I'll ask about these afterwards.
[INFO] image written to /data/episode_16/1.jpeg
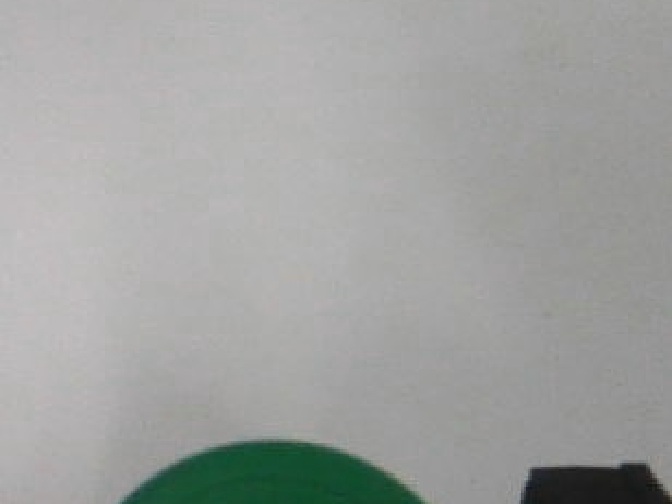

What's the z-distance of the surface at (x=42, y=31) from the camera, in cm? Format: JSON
{"value_cm": 23.2}
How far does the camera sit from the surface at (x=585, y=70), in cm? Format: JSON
{"value_cm": 22.5}
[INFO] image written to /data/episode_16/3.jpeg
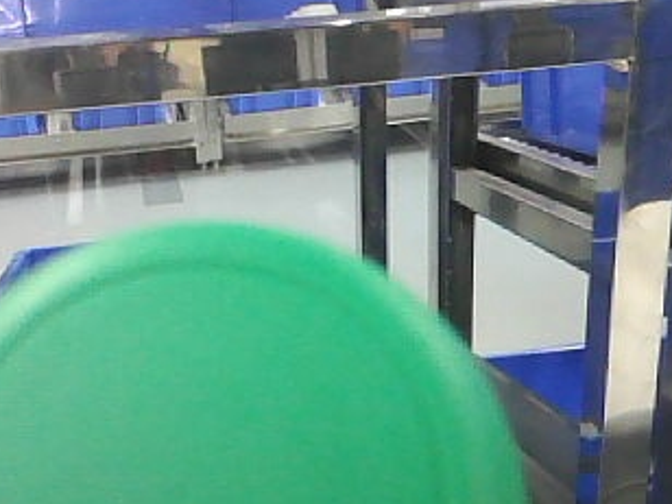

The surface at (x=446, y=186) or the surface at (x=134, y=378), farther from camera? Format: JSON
{"value": "surface at (x=446, y=186)"}
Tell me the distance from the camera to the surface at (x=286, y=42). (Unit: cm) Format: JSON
{"value_cm": 62.4}
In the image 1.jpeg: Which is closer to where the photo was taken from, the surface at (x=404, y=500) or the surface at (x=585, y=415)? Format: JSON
{"value": "surface at (x=404, y=500)"}
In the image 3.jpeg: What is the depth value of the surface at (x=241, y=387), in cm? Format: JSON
{"value_cm": 7.2}
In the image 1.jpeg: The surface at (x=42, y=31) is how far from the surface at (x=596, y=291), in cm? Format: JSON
{"value_cm": 12.8}
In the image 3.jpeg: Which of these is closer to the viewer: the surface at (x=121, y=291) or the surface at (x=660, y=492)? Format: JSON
{"value": "surface at (x=121, y=291)"}
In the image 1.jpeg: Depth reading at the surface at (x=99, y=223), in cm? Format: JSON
{"value_cm": 20.7}
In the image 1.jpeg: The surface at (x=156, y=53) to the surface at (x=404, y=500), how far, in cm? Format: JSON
{"value_cm": 14.5}
